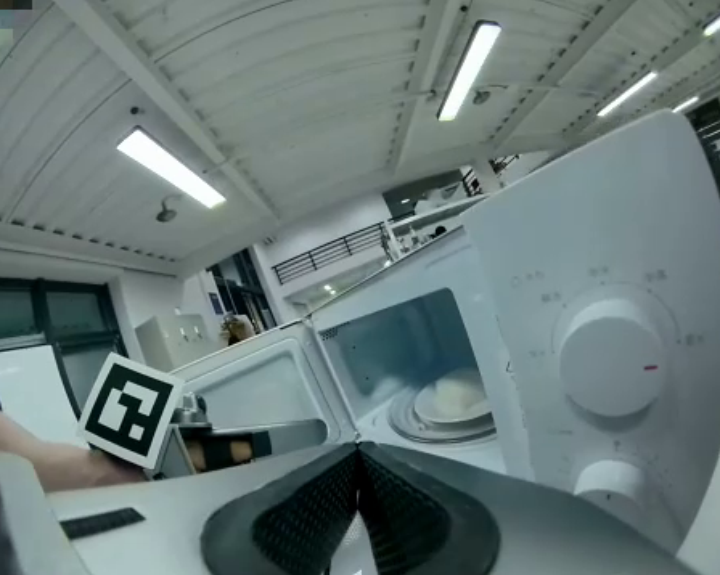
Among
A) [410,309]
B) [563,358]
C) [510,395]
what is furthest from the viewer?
[410,309]

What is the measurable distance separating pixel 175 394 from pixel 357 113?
2.464 m

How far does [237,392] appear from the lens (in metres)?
0.313

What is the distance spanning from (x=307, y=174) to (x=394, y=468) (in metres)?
2.893

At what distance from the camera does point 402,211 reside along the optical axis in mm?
4143

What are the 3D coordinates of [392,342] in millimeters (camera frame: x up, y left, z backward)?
(-109, -66, -467)

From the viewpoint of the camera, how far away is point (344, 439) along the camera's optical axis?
35.9 cm

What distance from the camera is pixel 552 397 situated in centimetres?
8.3

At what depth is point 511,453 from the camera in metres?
0.135

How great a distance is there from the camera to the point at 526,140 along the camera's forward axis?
8.994ft

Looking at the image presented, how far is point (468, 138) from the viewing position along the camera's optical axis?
2800 mm

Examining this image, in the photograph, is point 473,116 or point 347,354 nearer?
point 347,354

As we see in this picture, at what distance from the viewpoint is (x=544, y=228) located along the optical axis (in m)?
0.075

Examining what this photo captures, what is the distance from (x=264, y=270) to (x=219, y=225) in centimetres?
146.6

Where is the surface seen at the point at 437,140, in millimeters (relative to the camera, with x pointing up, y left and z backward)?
(1792, -923, -2694)

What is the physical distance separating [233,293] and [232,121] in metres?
3.099

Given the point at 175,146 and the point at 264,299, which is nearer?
the point at 175,146
